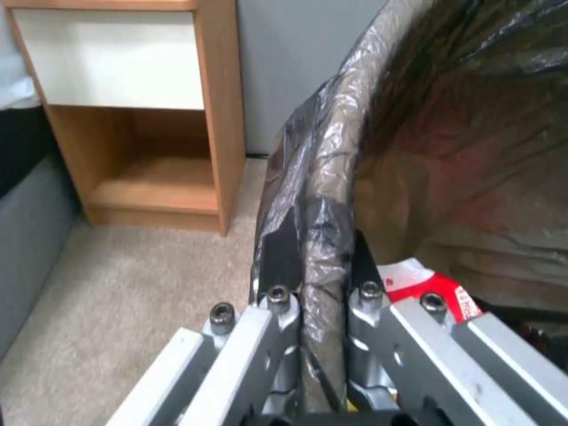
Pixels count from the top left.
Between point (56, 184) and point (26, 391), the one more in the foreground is point (26, 391).
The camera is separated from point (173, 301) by 0.667m.
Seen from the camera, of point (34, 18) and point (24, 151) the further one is point (24, 151).
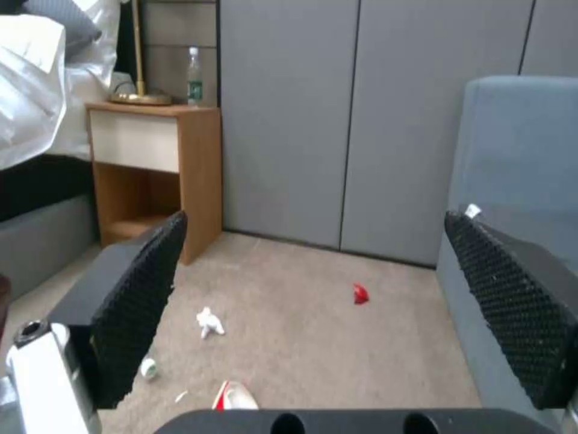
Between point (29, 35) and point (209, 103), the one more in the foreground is point (29, 35).
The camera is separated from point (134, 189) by 1.338m.
